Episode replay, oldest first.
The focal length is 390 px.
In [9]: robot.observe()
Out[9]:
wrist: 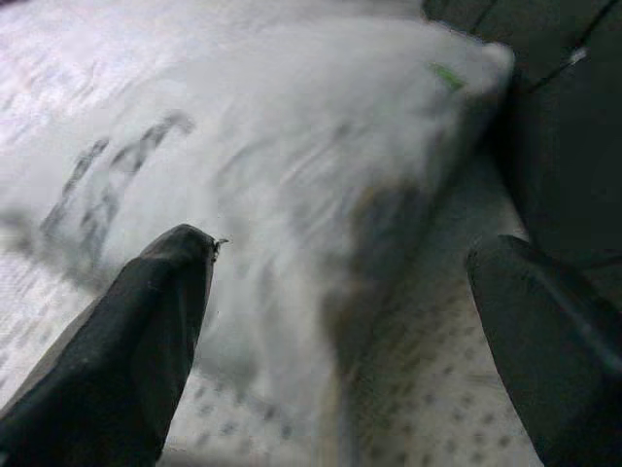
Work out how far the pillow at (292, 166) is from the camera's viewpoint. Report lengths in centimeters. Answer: 26.5
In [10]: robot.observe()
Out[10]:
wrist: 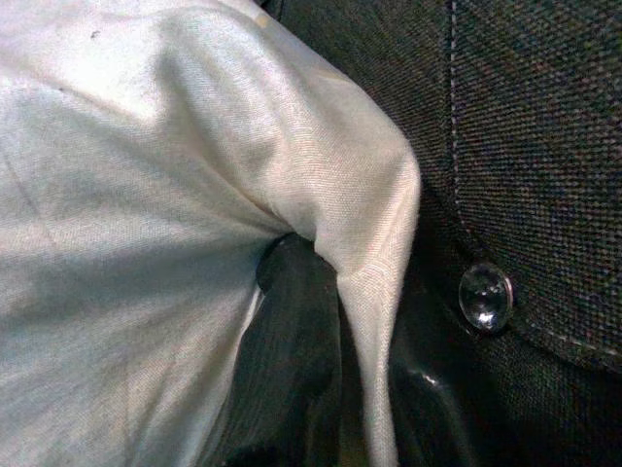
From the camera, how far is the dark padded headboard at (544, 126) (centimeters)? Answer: 6.2
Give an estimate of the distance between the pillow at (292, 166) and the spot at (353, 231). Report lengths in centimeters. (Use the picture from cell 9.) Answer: 5.9
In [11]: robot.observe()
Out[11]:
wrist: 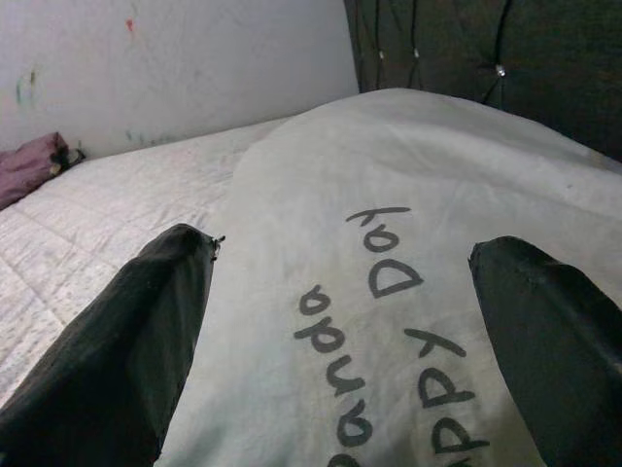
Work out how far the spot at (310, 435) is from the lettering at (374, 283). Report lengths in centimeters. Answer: 6.9
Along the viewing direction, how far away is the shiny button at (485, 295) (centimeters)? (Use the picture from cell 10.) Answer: 7.6
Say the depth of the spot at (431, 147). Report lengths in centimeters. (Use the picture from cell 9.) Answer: 32.6
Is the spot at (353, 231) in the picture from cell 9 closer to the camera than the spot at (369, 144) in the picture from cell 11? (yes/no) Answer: yes
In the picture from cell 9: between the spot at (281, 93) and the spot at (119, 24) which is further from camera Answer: spot at (119, 24)
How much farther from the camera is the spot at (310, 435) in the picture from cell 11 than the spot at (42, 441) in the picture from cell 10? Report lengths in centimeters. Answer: 8.9
